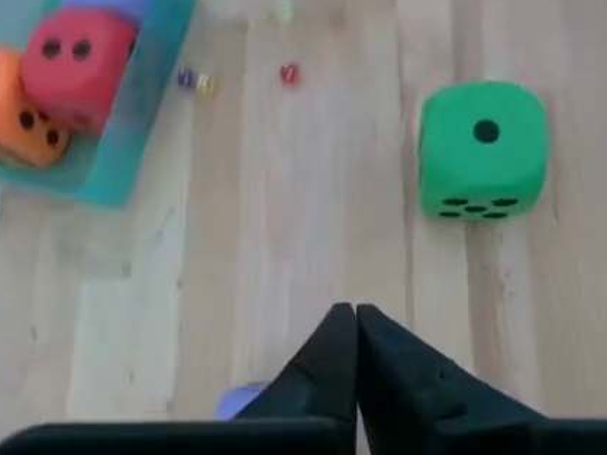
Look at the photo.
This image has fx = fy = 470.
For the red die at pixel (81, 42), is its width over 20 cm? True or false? False
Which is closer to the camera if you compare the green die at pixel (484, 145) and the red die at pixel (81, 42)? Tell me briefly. Looks like the green die.
